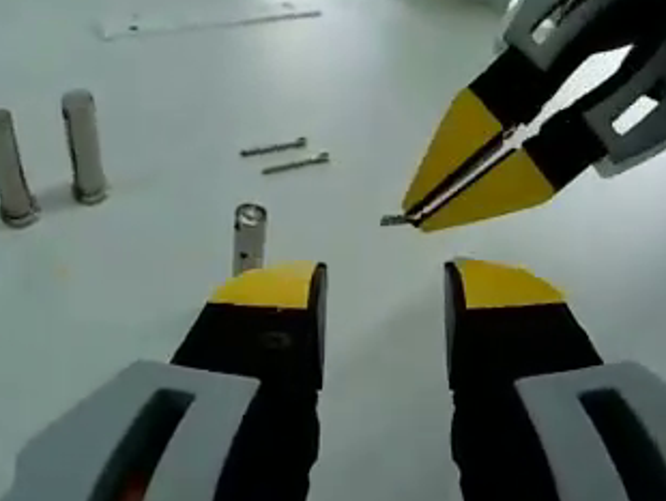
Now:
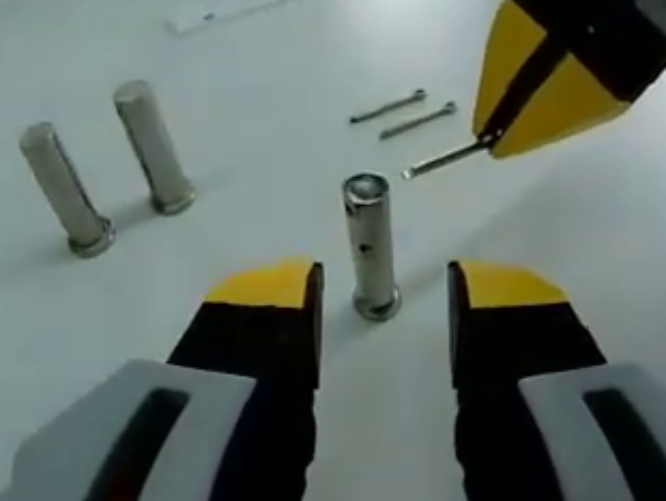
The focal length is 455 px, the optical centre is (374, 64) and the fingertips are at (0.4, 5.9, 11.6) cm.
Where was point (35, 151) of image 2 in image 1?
out of view
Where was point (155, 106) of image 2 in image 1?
[97, 114]
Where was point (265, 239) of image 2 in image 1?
[170, 243]
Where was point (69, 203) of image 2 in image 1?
[10, 181]
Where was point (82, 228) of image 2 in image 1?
[15, 203]
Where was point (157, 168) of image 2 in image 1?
[85, 164]
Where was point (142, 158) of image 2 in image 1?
[73, 151]
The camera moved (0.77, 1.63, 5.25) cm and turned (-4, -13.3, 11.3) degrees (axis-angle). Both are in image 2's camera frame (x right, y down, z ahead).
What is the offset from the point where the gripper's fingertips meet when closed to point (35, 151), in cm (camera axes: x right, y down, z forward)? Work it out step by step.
Match in image 1: out of view, so can't triangulate
Depth ≈ 14.7 cm
Right of the camera ≈ -14.0 cm
Down from the camera ≈ 3.6 cm
From the fingertips = (right, down, depth) − fingertips = (-14.0, 3.6, 14.7) − (0.4, 5.9, 11.6) = (-14.4, -2.3, 3.1) cm
Between the fingers? no
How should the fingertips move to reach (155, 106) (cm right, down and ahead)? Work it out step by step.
Match in image 1: (97, 114)
Lens distortion: too large to triangulate
Depth ≈ 18.7 cm
Right of the camera ≈ -9.8 cm
Down from the camera ≈ 1.9 cm
From the fingertips = (right, down, depth) − fingertips = (-9.8, 1.9, 18.7) − (0.4, 5.9, 11.6) = (-10.2, -4.0, 7.1) cm
Between the fingers? no
